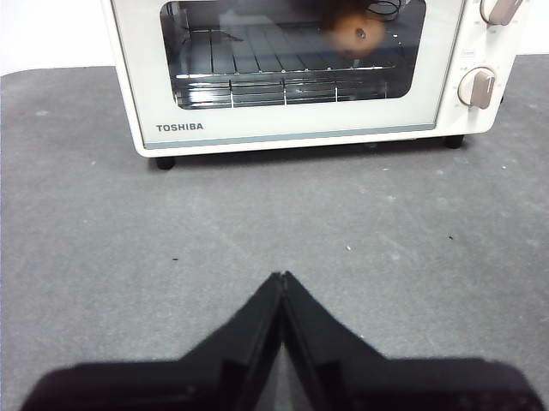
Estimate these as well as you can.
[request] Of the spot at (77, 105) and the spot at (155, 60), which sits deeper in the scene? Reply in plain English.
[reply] It would be the spot at (77, 105).
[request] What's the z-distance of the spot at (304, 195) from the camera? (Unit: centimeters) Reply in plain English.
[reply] Its depth is about 36.2 centimeters.
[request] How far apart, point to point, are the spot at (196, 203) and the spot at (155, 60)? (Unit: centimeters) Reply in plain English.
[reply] It's about 12.4 centimeters.
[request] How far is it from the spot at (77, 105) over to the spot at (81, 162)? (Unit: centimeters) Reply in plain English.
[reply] About 17.6 centimeters apart.
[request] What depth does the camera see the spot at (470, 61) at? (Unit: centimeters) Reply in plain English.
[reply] It's about 35.9 centimeters away.
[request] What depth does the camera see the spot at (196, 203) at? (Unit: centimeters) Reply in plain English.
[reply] Close to 35.1 centimeters.
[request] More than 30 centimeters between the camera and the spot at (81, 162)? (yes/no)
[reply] yes
